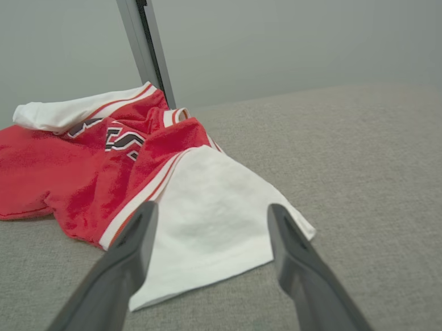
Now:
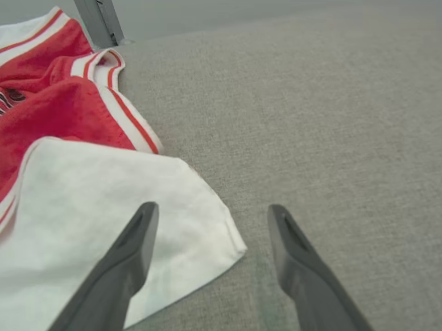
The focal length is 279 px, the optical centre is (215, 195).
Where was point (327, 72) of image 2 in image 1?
[345, 126]
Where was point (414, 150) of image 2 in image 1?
[414, 175]
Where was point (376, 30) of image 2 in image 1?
[382, 98]
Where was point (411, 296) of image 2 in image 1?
[414, 266]
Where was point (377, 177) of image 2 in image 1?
[385, 192]
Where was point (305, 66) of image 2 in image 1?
[327, 122]
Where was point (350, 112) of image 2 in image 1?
[363, 151]
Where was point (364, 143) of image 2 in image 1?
[374, 170]
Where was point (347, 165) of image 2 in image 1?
[361, 184]
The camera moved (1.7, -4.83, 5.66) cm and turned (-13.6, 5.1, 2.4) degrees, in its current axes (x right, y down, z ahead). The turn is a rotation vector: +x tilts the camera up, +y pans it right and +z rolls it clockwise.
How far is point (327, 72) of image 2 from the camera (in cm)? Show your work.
Same point in image 1: (345, 126)
Lens distortion: small
Without the rotation = (345, 126) rotated by (13.6, -5.1, -2.4) degrees = (322, 49)
Parallax in y = 49 − 72 = -23 px
Pixels from centre = 49 − 195 = -146 px
Depth = (focal length × move down − pixels from centre × move ahead) ÷ parallax = (279 × (-4.83) − (-146) × 5.66) ÷ (-23) = (-1347.57 − (-826.36)) ÷ (-23) = -521.21 ÷ (-23) = 22.7 cm
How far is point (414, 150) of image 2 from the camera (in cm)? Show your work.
Same point in image 1: (414, 175)
Lens distortion: small
Without the rotation = (414, 175) rotated by (13.6, -5.1, -2.4) degrees = (385, 101)
Parallax in y = 101 − 150 = -49 px
Pixels from centre = 101 − 195 = -94 px
Depth = (focal length × move down − pixels from centre × move ahead) ÷ parallax = (279 × (-4.83) − (-94) × 5.66) ÷ (-49) = (-1347.57 − (-532.04)) ÷ (-49) = -815.53 ÷ (-49) = 16.6 cm
